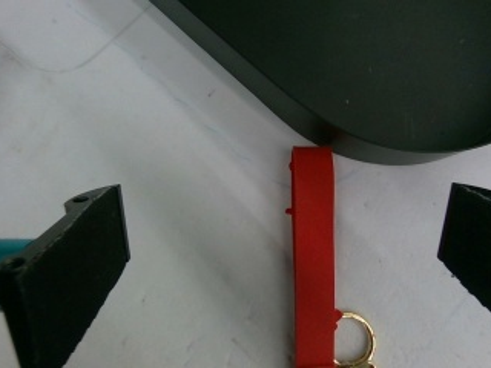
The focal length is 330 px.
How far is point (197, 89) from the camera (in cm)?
15.9
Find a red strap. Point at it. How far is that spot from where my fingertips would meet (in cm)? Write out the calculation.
Where the fingertips would meet: pixel (273, 203), depth ≈ 11.2 cm
Red strap: pixel (313, 180), depth ≈ 13.9 cm
Ahead = object depth - fingertip depth = 13.9 - 11.2 = 2.7 cm
Right of the fingertips ≈ 1.9 cm
Down from the fingertips ≈ -0.8 cm
Total distance = √(ahead² + right² + down²) = √(2.7² + 1.9² + (-0.8)²) = 3.4 cm
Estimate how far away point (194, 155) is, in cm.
15.5
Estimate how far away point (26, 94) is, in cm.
16.0
